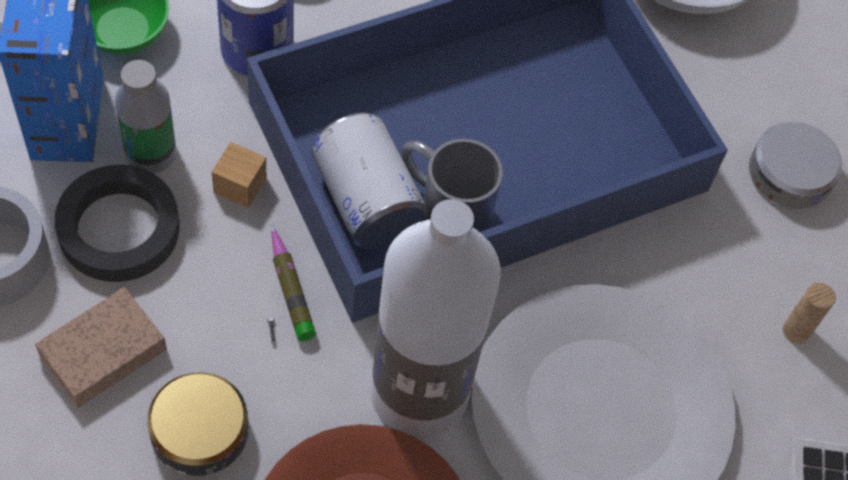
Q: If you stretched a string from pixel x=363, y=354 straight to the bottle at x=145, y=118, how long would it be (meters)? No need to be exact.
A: 0.3 metres
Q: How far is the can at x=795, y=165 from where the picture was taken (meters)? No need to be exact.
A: 1.4 metres
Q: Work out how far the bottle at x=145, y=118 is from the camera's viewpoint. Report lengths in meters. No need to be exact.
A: 1.3 metres
